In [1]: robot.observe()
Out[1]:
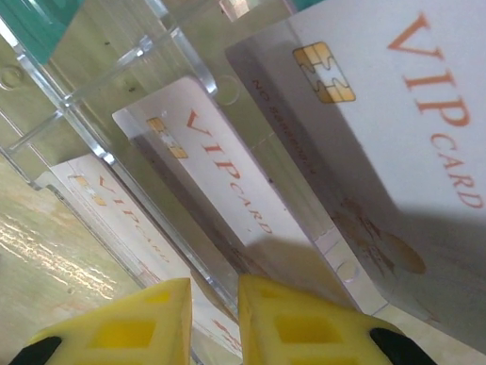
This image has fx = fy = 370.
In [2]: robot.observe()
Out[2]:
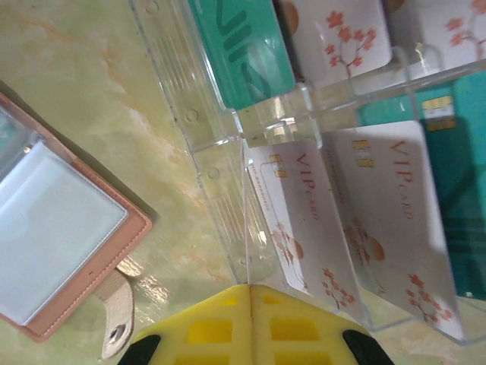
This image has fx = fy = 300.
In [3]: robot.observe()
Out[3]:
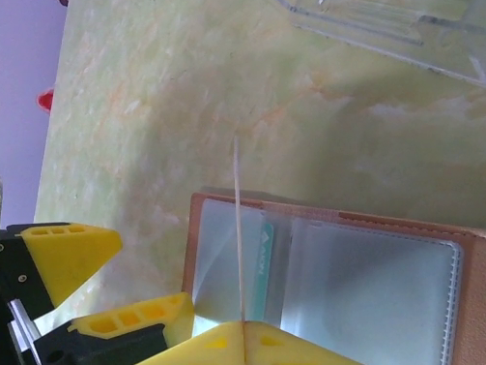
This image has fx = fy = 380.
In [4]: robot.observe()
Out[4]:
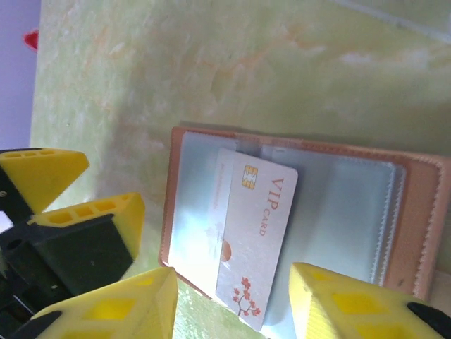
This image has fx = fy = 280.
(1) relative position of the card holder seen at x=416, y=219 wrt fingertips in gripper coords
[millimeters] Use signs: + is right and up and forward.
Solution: (71, 10, 18)
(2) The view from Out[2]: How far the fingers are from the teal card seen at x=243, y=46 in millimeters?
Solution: 98
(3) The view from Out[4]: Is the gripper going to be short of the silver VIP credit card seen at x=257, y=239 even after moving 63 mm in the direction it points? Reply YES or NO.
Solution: NO
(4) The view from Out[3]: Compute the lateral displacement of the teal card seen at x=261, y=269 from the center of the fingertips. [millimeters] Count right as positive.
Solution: 9
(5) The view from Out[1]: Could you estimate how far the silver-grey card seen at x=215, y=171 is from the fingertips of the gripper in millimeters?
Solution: 35
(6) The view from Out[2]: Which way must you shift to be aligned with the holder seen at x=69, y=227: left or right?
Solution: left
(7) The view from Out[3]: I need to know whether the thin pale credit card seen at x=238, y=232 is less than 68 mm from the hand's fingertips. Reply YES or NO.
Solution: NO
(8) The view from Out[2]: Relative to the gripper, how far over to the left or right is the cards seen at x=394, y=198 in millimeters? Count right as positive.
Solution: 56
